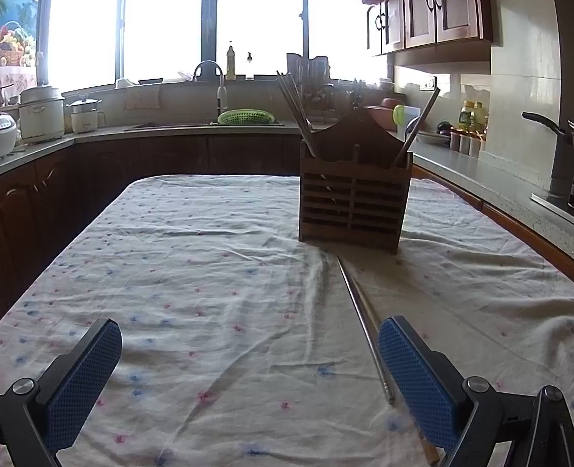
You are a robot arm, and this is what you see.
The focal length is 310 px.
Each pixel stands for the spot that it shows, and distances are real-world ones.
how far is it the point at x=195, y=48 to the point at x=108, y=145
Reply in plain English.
About 36.1 inches, straight-line.
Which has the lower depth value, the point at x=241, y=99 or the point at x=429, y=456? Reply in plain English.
That's the point at x=429, y=456.
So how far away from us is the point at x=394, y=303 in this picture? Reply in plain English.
Estimated at 12.8 inches.
